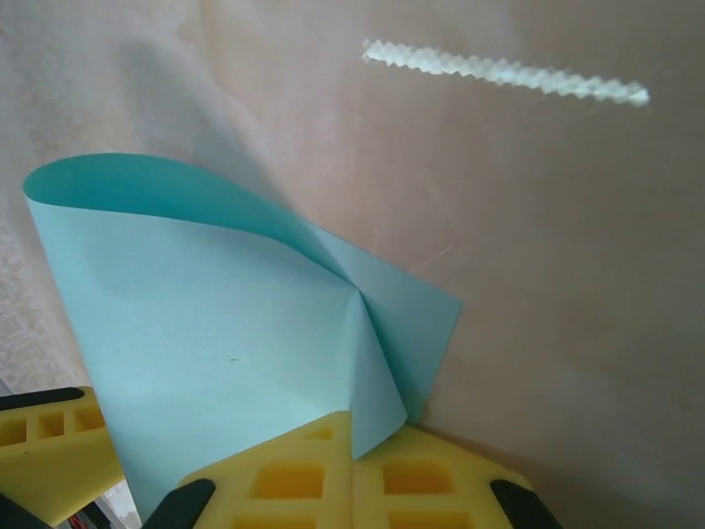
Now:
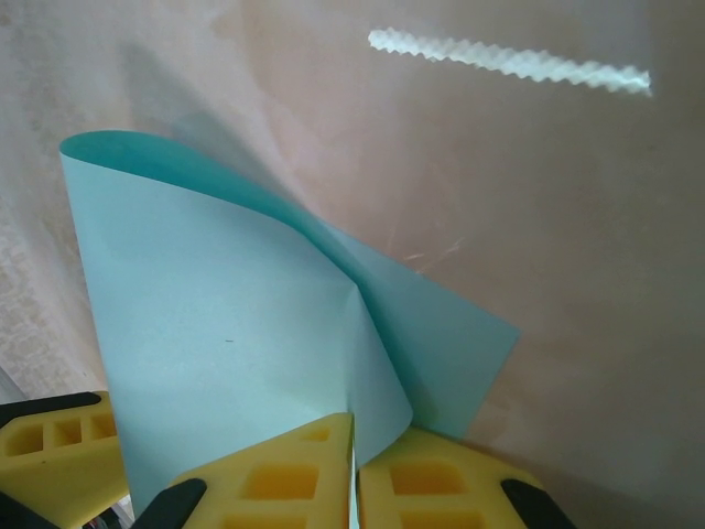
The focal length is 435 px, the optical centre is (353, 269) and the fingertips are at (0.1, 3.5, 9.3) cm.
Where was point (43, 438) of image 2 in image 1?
[26, 430]
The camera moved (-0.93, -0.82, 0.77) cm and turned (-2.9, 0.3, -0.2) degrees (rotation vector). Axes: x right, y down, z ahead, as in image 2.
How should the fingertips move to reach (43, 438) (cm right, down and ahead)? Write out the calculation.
Same point in image 1: (26, 430)
Lens distortion: small
Without the rotation = (26, 430) rotated by (2.9, -0.3, 0.2) degrees = (28, 405)
Shift in y = 405 - 438 = -33 px
Pixels from centre = 405 - 269 = 136 px
Depth = (focal length × move down - pixels from centre × move ahead) / shift = (435 × (-0.82) - 136 × 0.77) / (-33) = (-356.7 - 104.72) / (-33) = -461.42 / (-33) = 14.0 cm
Right of the camera = (x - centre x) × depth / focal length = (43 - 353) × 14.0 / 435 = -10.0 cm
Down from the camera = (y - centre y) × depth / focal length = (438 - 269) × 14.0 / 435 = 5.4 cm
From the fingertips = (right, down, depth) - fingertips = (-10.0, 5.4, 14.0) - (0.1, 3.5, 9.3) = (-10.1, 1.9, 4.7) cm
If I closed now, would that point be between the fingertips? no
